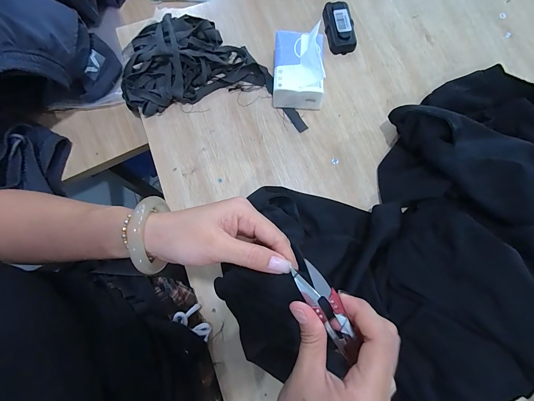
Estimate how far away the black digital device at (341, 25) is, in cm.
54.3
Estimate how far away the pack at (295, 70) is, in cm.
49.0
